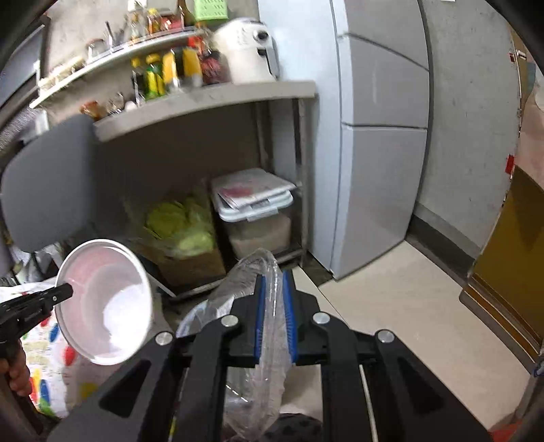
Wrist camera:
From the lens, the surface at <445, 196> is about 72 centimeters away.
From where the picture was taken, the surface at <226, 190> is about 77 centimeters away.
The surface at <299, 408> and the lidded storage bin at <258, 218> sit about 62 centimeters from each other.
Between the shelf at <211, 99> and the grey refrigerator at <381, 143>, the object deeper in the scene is the grey refrigerator.
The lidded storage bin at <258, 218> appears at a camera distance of 70 centimeters.
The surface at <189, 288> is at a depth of 73 centimeters.
